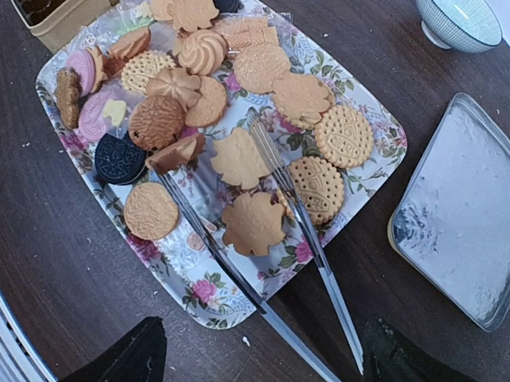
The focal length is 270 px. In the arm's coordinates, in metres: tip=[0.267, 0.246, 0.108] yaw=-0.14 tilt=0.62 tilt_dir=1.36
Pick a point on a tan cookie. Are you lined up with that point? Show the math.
Tan cookie: at (344, 134)
Going straight down, the gripper lands at: (258, 298)
Error right in the picture ≈ 0.065 m
Error up in the picture ≈ 0.111 m
Picture right, in the arm's axes = (cos(yaw), sin(yaw)) = (cos(-0.14), sin(-0.14)) = (0.990, -0.140)
Picture up, in the arm's axes = (-sin(yaw), cos(yaw)) = (0.140, 0.990)
Move = error right × picture right + error up × picture up = 0.065 × (0.990, -0.140) + 0.111 × (0.140, 0.990) = (0.080, 0.101) m
Target = tip + move = (0.267, 0.246) + (0.080, 0.101) = (0.347, 0.347) m
Length of the move = √(0.080² + 0.101²) = 0.129 m
Lined up (within 0.02 m)? 0.129 ≥ 0.02, so no
